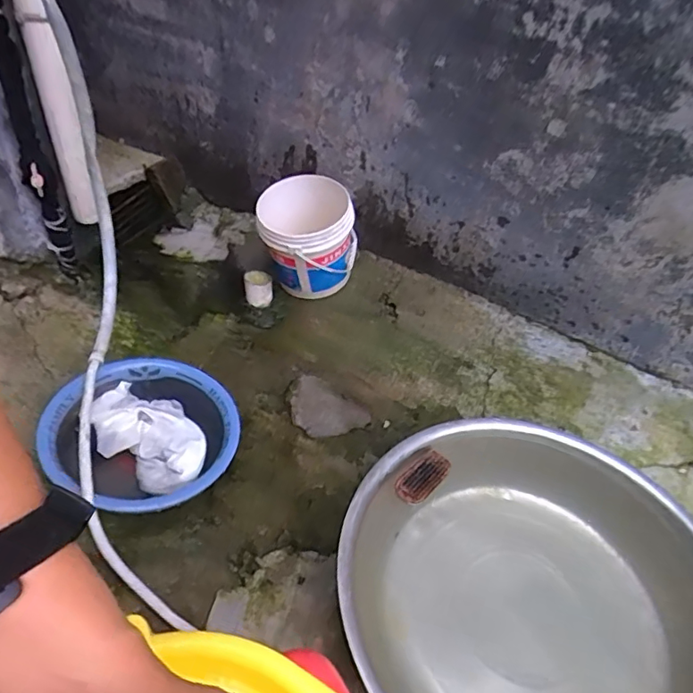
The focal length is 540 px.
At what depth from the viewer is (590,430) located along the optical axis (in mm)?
1303

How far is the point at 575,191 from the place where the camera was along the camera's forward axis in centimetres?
120.1

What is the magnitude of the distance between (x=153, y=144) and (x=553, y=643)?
5.916ft

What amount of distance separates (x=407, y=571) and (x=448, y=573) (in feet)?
0.248

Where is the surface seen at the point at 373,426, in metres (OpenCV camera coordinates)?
(0.065, 0.191, 1.278)

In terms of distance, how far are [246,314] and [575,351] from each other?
90.7 cm

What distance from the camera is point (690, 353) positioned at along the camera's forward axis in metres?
1.295

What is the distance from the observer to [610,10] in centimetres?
93.7

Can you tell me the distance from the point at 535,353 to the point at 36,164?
4.228 feet

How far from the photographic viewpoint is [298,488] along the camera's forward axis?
1.135m

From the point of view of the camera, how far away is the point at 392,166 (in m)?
1.422

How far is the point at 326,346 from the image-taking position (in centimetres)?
143.9

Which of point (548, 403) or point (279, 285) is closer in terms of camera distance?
point (548, 403)

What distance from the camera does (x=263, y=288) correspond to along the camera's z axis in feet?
4.848

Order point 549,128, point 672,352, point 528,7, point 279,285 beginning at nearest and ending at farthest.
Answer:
point 528,7
point 549,128
point 672,352
point 279,285

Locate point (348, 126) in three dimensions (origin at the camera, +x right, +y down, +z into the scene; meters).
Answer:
(0.006, -0.580, 1.412)

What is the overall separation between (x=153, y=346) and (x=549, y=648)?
1.084 meters

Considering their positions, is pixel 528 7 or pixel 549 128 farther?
pixel 549 128

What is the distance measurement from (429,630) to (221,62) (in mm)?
1488

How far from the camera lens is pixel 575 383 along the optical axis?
1374mm

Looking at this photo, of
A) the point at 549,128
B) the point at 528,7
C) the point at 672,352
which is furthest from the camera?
the point at 672,352

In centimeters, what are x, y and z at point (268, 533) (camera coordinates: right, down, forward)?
(-15.4, 36.9, 105.7)

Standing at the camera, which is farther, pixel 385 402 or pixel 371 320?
pixel 371 320
